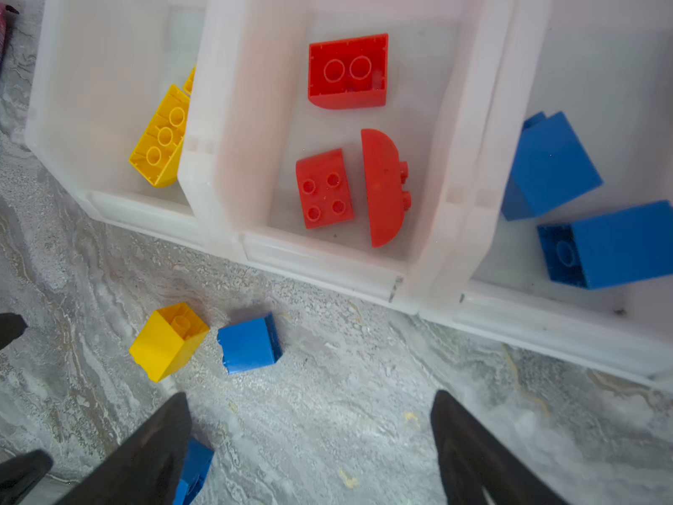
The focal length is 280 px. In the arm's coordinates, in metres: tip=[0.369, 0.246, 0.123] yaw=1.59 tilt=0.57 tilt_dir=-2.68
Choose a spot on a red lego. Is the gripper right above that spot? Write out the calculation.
Red lego: at (346, 64)
Going straight down, the gripper lands at: (346, 329)
Offset right in the picture ≈ 0.006 m
Offset up in the picture ≈ 0.159 m
Picture right, in the arm's axes = (cos(yaw), sin(yaw)) = (cos(1.59), sin(1.59)) = (-0.019, 1.000)
Picture up, in the arm's axes = (-sin(yaw), cos(yaw)) = (-1.000, -0.019)
Move = offset right × picture right + offset up × picture up = 0.006 × (-0.019, 1.000) + 0.159 × (-1.000, -0.019) = (-0.159, 0.003) m
New position = tip + move = (0.369, 0.246) + (-0.159, 0.003) = (0.210, 0.249) m
Distance to move = √((-0.159)² + 0.003²) = 0.159 m
Lined up (within 0.02 m)? 0.159 ≥ 0.02, so no
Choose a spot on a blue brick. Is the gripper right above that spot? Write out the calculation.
Blue brick: at (618, 248)
Going straight down, the gripper lands at: (346, 329)
Offset right in the picture ≈ 0.132 m
Offset up in the picture ≈ 0.050 m
Picture right, in the arm's axes = (cos(yaw), sin(yaw)) = (cos(1.59), sin(1.59)) = (-0.019, 1.000)
Picture up, in the arm's axes = (-sin(yaw), cos(yaw)) = (-1.000, -0.019)
Move = offset right × picture right + offset up × picture up = 0.132 × (-0.019, 1.000) + 0.050 × (-1.000, -0.019) = (-0.053, 0.131) m
New position = tip + move = (0.369, 0.246) + (-0.053, 0.131) = (0.316, 0.377) m
Distance to move = √((-0.053)² + 0.131²) = 0.141 m
Lined up (within 0.02 m)? 0.141 ≥ 0.02, so no
